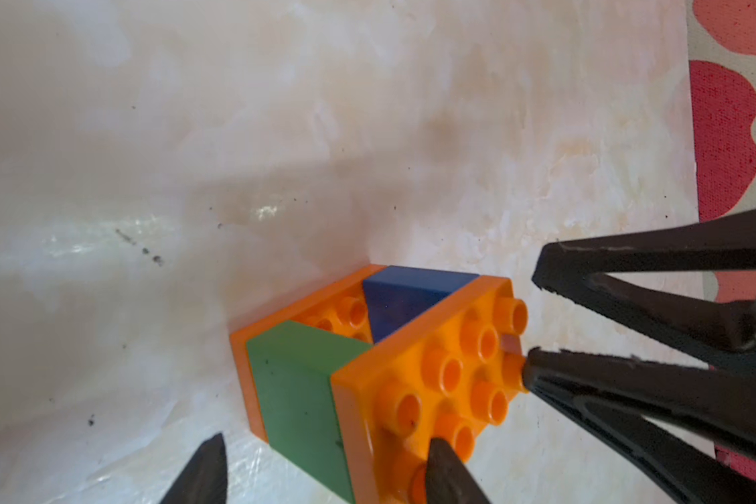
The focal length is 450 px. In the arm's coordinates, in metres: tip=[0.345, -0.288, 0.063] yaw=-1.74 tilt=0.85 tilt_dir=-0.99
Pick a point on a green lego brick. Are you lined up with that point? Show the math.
Green lego brick: at (300, 354)
Going straight down, the gripper lands at: (216, 393)
Offset right in the picture ≈ 0.007 m
Offset up in the picture ≈ 0.015 m
Picture right, in the arm's axes = (cos(yaw), sin(yaw)) = (cos(-1.74), sin(-1.74)) = (-0.168, -0.986)
Picture up, in the arm's axes = (-sin(yaw), cos(yaw)) = (0.986, -0.168)
Move = offset right × picture right + offset up × picture up = 0.007 × (-0.168, -0.986) + 0.015 × (0.986, -0.168) = (0.014, -0.009) m
Target = tip + move = (0.345, -0.288) + (0.014, -0.009) = (0.359, -0.297) m
Length of the move = √(0.014² + (-0.009)²) = 0.017 m
Lined up (within 0.02 m)? 0.017 < 0.02, so yes
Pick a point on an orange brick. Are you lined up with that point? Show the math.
Orange brick: at (434, 382)
Going straight down, the gripper lands at: (216, 393)
Offset right in the picture ≈ 0.023 m
Offset up in the picture ≈ 0.012 m
Picture right, in the arm's axes = (cos(yaw), sin(yaw)) = (cos(-1.74), sin(-1.74)) = (-0.168, -0.986)
Picture up, in the arm's axes = (-sin(yaw), cos(yaw)) = (0.986, -0.168)
Move = offset right × picture right + offset up × picture up = 0.023 × (-0.168, -0.986) + 0.012 × (0.986, -0.168) = (0.008, -0.025) m
Target = tip + move = (0.345, -0.288) + (0.008, -0.025) = (0.353, -0.313) m
Length of the move = √(0.008² + (-0.025)²) = 0.026 m
Lined up (within 0.02 m)? 0.026 ≥ 0.02, so no
